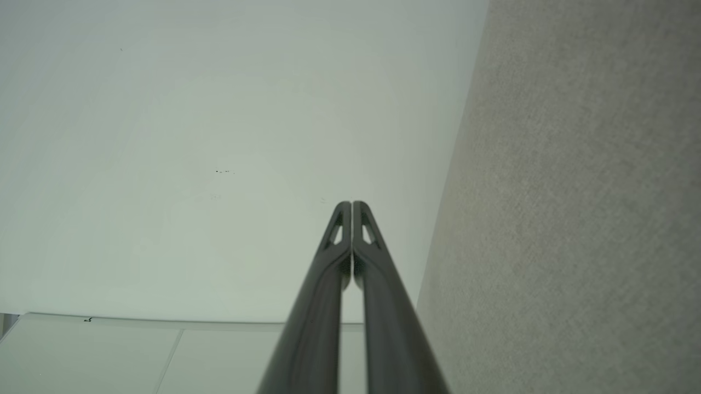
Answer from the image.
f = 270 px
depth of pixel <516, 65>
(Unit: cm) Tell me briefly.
Looking through the camera, pixel <516, 65> is about 22.2 cm away.

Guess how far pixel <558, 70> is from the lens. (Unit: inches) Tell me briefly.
From the viewpoint of this photo, pixel <558, 70> is 6.9 in away.

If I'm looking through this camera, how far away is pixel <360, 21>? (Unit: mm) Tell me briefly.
The estimated depth of pixel <360, 21> from the camera is 481 mm.

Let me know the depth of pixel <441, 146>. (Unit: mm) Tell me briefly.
The z-distance from the camera to pixel <441, 146> is 610 mm.

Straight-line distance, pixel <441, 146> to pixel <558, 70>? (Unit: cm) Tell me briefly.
The Euclidean distance from pixel <441, 146> to pixel <558, 70> measures 44.1 cm.

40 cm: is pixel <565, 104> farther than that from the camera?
no

